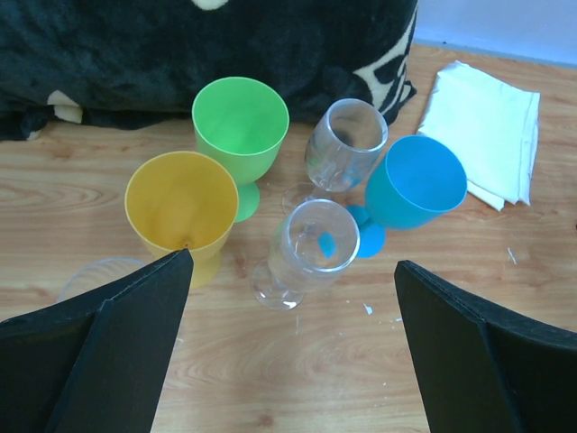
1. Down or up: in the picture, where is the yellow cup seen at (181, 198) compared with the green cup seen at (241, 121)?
down
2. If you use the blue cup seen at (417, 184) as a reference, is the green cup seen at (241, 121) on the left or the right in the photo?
left
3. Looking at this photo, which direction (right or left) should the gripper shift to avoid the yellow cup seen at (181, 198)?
right
